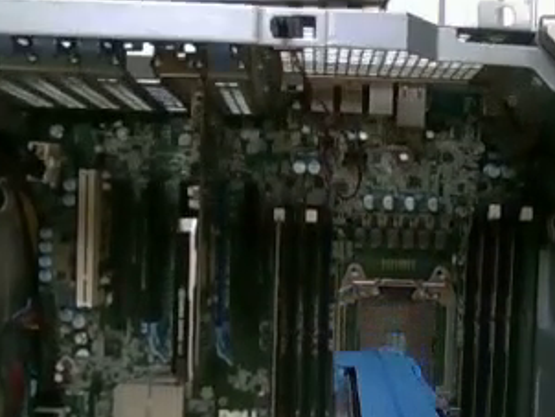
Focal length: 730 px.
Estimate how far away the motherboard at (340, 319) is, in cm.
47.5
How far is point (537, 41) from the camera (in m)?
0.334
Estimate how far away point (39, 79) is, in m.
0.374
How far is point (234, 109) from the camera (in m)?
0.441
